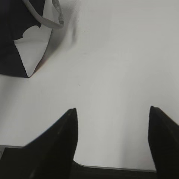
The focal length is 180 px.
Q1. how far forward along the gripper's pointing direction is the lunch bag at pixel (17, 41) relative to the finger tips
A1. 276 millimetres or so.

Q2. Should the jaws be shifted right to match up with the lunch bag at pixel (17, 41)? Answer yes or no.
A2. no

